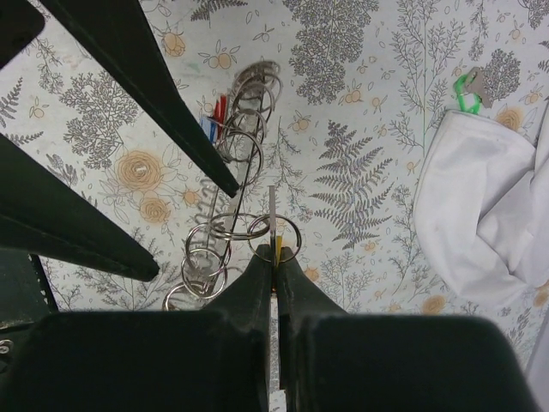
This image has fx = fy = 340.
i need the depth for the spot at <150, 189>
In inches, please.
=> Somewhere near 12.8 in.
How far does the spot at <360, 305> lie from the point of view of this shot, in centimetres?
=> Depth: 45.2 cm.
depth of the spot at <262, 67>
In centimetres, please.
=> It's about 30.4 cm away.
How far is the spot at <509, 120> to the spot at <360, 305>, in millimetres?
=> Somewhere around 290 mm.
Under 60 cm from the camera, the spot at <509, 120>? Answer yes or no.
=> Yes.
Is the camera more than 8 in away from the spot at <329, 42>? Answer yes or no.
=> Yes.
